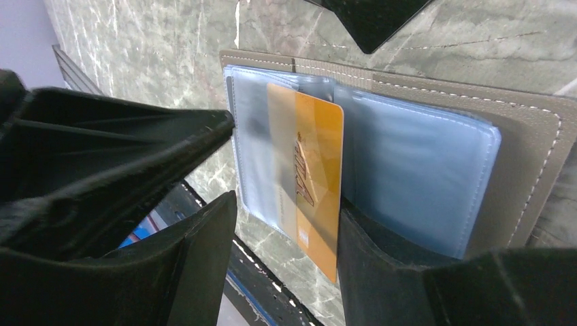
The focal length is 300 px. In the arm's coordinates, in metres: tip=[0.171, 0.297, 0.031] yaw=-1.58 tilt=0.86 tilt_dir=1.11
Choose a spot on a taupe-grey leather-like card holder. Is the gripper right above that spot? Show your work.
Taupe-grey leather-like card holder: pixel (533, 118)
Where the gripper would land: (291, 193)
Error right in the picture ~ 0.080 m
Error up in the picture ~ 0.060 m
Picture right, in the arm's axes = (cos(yaw), sin(yaw)) = (cos(-1.58), sin(-1.58)) = (-0.009, -1.000)
Picture up, in the arm's axes = (-sin(yaw), cos(yaw)) = (1.000, -0.009)
Move = error right * picture right + error up * picture up = 0.080 * (-0.009, -1.000) + 0.060 * (1.000, -0.009) = (0.059, -0.081) m
Target = tip + move = (0.171, 0.297) + (0.059, -0.081) = (0.230, 0.216) m
Length of the move = sqrt(0.059**2 + (-0.081)**2) = 0.100 m
Lined up (within 0.02 m)? 0.100 >= 0.02, so no
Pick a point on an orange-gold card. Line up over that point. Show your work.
Orange-gold card: pixel (305, 118)
Where the gripper would land: (291, 193)
Error right in the picture ~ 0.009 m
Error up in the picture ~ 0.044 m
Picture right, in the arm's axes = (cos(yaw), sin(yaw)) = (cos(-1.58), sin(-1.58)) = (-0.009, -1.000)
Picture up, in the arm's axes = (-sin(yaw), cos(yaw)) = (1.000, -0.009)
Move = error right * picture right + error up * picture up = 0.009 * (-0.009, -1.000) + 0.044 * (1.000, -0.009) = (0.044, -0.009) m
Target = tip + move = (0.171, 0.297) + (0.044, -0.009) = (0.215, 0.288) m
Length of the move = sqrt(0.044**2 + (-0.009)**2) = 0.045 m
Lined up already (within 0.02 m)? 0.045 >= 0.02, so no
